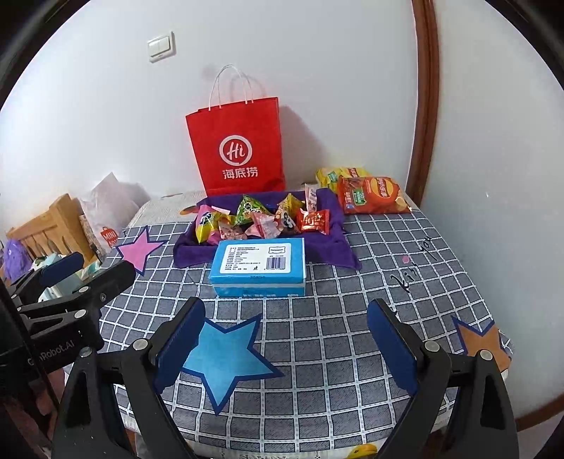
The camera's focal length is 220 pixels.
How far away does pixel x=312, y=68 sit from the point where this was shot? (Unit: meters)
Approximately 0.460m.
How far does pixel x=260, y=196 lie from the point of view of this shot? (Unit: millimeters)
Roughly 558mm from the viewpoint.
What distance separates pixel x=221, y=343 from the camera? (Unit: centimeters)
Roughly 29.4cm from the viewpoint.
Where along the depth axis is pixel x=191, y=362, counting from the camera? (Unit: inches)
Depth: 10.5in.
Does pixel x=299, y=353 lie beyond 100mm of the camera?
yep
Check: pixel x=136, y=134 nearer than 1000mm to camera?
yep
